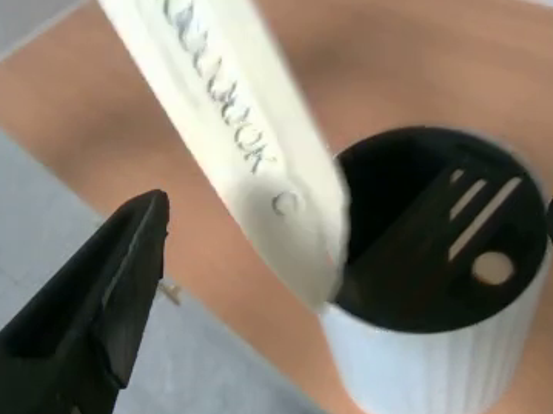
The holder located at column 433, row 307 sits 252 millimetres from the camera.
In camera coordinates, the spot at column 40, row 137 has a depth of 784 millimetres.
The distance between the lens and the spot at column 37, row 156 is 757 millimetres.
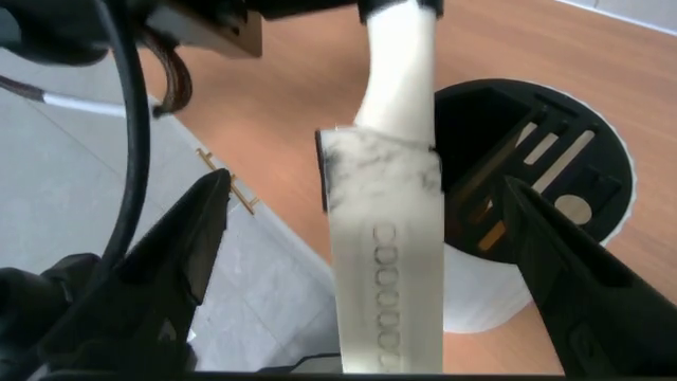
The spot at column 290, row 49 sits 656 millimetres from the camera.
In camera coordinates, the spot at column 162, row 145 has a depth of 1059 millimetres.
The distance between the lens and the blade located at column 386, row 243 is 124 millimetres.
